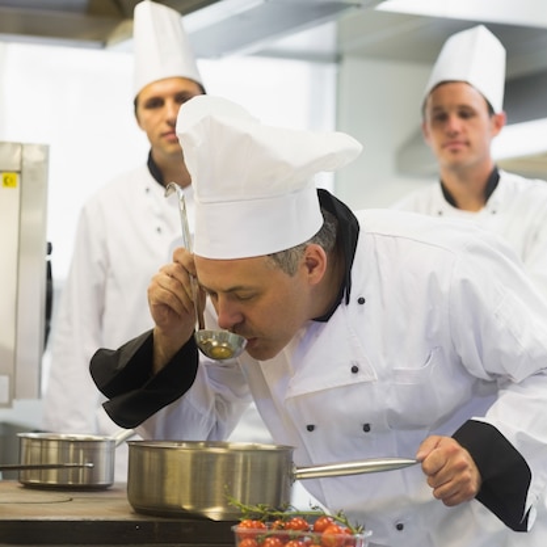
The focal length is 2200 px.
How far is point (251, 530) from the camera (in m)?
2.957
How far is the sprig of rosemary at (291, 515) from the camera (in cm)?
305.8
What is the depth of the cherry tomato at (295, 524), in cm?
298.8
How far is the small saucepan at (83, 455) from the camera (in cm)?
376.8
